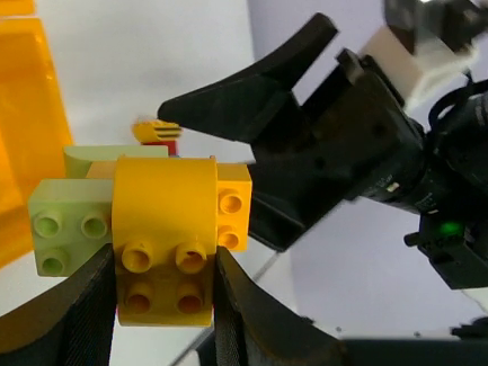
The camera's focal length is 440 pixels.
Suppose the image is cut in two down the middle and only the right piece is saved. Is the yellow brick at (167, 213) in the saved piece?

no

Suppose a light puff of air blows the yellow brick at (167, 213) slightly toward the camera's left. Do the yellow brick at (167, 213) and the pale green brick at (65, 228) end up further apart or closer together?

closer together

